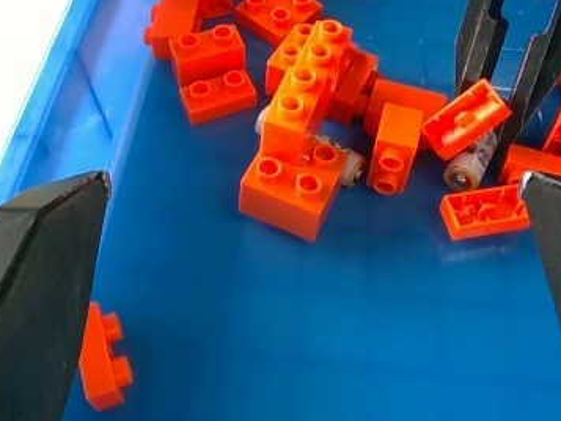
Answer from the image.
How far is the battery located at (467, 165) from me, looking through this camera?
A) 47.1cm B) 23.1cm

B

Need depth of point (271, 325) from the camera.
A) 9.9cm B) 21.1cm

B

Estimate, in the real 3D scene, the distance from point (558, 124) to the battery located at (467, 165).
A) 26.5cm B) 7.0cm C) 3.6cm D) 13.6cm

C

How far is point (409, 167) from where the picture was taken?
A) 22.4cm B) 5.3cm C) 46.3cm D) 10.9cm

A

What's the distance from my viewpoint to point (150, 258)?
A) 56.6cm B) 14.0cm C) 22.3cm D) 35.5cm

C

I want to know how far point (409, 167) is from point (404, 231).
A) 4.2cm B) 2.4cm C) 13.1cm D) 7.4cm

B

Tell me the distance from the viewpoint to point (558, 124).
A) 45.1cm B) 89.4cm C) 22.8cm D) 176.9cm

C

